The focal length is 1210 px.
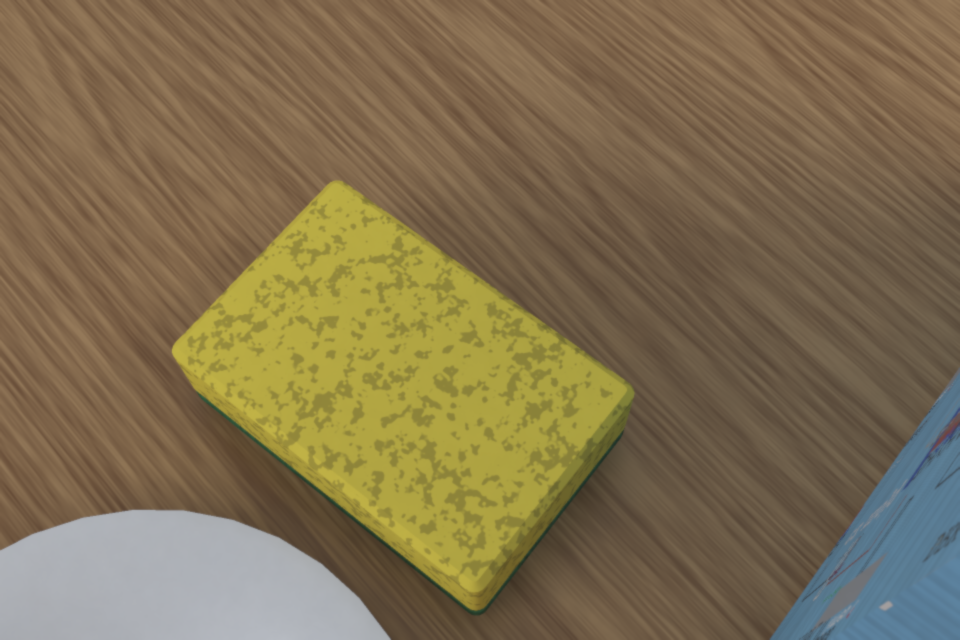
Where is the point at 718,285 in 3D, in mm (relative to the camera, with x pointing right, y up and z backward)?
(67, 10, -339)

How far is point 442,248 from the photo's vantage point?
0.345 meters

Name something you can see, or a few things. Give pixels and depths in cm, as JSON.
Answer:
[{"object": "sponge", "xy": [407, 392], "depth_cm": 29.3}]

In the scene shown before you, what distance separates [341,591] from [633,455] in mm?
85

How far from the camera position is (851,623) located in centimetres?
18.3

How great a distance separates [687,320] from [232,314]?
12.4cm

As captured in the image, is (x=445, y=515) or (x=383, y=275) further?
(x=383, y=275)

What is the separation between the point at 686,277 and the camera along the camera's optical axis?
34.0cm

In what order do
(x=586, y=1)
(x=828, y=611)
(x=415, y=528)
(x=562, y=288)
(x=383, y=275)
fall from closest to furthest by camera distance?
1. (x=828, y=611)
2. (x=415, y=528)
3. (x=383, y=275)
4. (x=562, y=288)
5. (x=586, y=1)

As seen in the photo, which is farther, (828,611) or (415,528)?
(415,528)

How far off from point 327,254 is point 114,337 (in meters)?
0.071

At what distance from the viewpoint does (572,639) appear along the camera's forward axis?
0.300 metres

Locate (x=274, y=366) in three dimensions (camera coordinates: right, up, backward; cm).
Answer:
(-5.0, -1.1, -29.6)

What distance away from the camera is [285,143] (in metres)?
0.360

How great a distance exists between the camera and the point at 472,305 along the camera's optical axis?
11.89 inches

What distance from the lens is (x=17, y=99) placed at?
1.205ft

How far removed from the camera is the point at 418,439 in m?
0.288

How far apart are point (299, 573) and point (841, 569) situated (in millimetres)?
125
